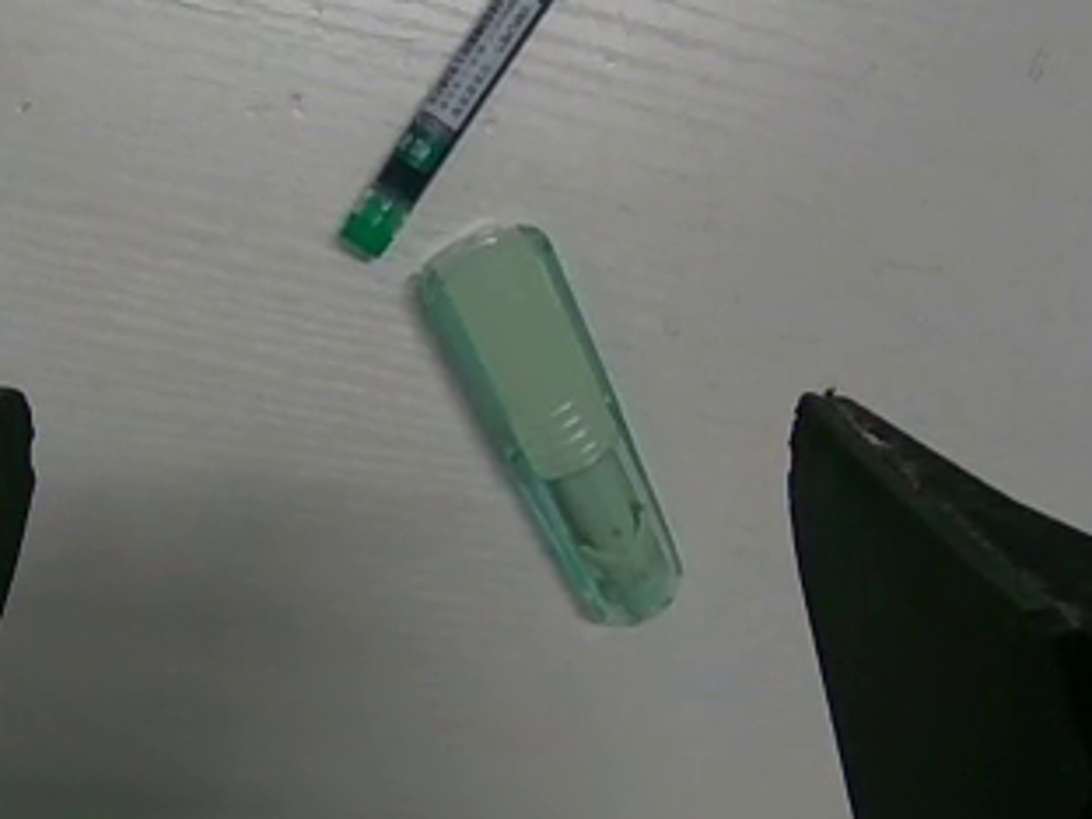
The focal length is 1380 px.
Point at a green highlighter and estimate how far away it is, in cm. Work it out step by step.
Pixel: (498, 306)
Edge pixels: (466, 240), (661, 612)
Span in pixels = √((661 - 466)² + (612 - 240)²) = 420 px
True span ≈ 8.7 cm
Distance = focal length × true span / span in pixels = 1380 × 8.7 / 420 = 28.6 cm
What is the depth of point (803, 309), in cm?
28.8
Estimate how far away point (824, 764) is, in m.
0.297
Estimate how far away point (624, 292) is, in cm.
28.0
